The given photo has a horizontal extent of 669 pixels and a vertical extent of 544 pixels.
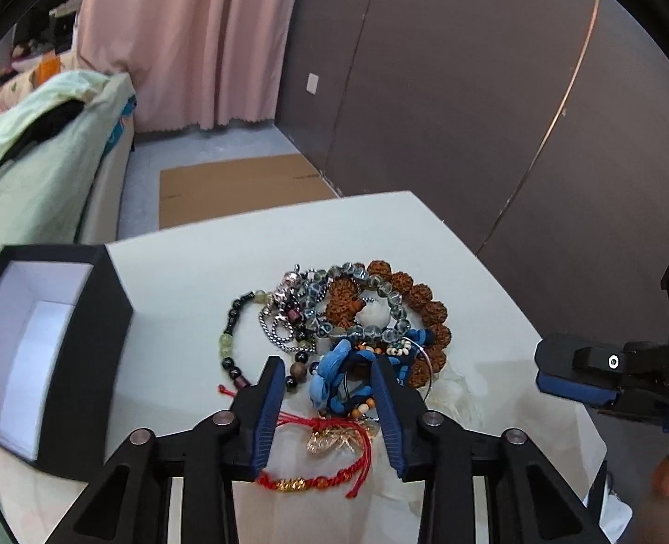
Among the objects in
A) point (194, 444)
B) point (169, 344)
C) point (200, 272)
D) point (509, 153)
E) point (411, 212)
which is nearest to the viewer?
point (194, 444)

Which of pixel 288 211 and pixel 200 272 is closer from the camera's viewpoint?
pixel 200 272

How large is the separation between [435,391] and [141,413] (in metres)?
0.169

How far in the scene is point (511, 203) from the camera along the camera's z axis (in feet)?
1.668

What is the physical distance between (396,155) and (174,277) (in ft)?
2.458

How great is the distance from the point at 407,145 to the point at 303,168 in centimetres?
58.1

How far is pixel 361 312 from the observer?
0.158m

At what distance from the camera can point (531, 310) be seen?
0.506 metres

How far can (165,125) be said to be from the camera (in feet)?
3.814

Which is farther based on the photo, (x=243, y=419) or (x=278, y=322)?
(x=278, y=322)

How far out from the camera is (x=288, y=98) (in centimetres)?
128.3

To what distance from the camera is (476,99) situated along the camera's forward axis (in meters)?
0.502

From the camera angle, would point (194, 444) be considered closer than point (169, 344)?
Yes

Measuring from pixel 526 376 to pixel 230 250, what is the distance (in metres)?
0.248

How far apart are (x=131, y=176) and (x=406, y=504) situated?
1.356 metres

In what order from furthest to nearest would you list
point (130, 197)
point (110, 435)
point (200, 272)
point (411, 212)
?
1. point (130, 197)
2. point (411, 212)
3. point (200, 272)
4. point (110, 435)

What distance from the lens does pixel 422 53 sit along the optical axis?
57.5 centimetres

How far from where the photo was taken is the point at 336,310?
6.58 inches

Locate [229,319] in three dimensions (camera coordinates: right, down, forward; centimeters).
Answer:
(-6.3, 2.8, 16.0)

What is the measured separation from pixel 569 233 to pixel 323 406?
1.801 feet

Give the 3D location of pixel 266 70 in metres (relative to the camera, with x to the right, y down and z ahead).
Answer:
(-0.333, -1.034, 1.171)

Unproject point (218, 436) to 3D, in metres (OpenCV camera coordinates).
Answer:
(-0.031, 0.043, 0.062)

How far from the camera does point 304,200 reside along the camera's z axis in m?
1.022
